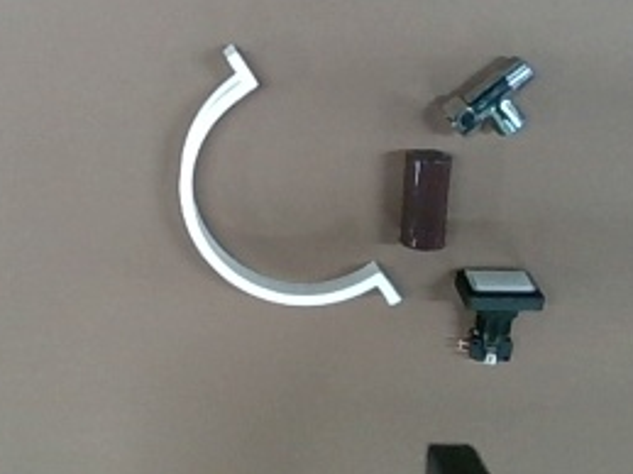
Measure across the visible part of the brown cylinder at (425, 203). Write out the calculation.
Actual size ≈ 6.5 cm
Endpoints: (423, 250), (428, 150)
Size in the image = √((428 − 423)² + (250 − 150)²) = 100 px
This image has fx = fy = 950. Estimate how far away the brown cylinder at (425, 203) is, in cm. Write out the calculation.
Distance from the camera = focal length × actual size / size in the image = 950 × 6.5 / 100 = 61.8 cm
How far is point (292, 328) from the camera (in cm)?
64.7
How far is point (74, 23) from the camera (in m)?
0.60
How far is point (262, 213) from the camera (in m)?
0.63
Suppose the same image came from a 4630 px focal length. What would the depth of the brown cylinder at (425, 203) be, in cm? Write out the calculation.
Distance from the camera = focal length × actual size / size in the image = 4630 × 6.5 / 100 = 300.9 cm
